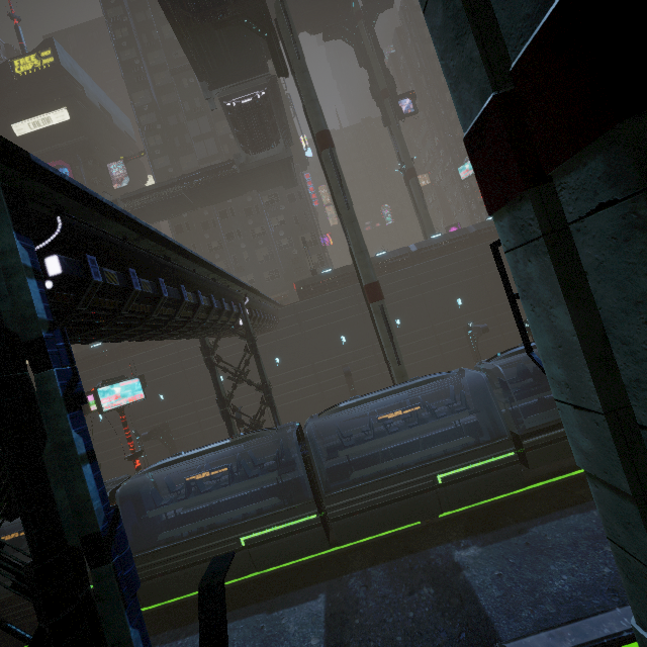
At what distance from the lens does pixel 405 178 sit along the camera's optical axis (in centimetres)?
3519

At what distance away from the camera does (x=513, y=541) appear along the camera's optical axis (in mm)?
11938

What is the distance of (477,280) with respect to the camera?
3083 centimetres

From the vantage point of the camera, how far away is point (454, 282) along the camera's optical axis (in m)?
31.1

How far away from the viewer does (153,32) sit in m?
43.9

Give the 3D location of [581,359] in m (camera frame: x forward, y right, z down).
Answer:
(3.50, 2.79, 0.39)

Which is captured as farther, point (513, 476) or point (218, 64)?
point (218, 64)

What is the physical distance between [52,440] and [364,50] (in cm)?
4408

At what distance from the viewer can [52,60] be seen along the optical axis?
4316 cm

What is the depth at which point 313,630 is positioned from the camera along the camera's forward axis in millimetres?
10906

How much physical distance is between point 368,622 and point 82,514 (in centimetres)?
1036

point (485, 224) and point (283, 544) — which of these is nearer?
point (283, 544)

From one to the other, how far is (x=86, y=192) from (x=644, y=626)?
10.4 metres

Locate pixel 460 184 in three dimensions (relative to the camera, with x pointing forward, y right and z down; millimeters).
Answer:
(57219, 24229, -24586)

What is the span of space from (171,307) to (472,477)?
42.5 feet

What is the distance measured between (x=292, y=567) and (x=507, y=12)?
58.1 ft

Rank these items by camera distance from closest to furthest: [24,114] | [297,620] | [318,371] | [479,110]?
[479,110] → [297,620] → [318,371] → [24,114]

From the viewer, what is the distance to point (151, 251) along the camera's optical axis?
9.34 m

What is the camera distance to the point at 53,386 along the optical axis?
15.8 ft

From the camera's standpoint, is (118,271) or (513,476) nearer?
(118,271)

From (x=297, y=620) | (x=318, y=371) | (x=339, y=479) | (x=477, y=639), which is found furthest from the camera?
(x=318, y=371)

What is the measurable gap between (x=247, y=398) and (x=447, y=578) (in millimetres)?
22825

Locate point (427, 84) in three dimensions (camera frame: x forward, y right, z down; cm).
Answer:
(5766, 1847, -4261)
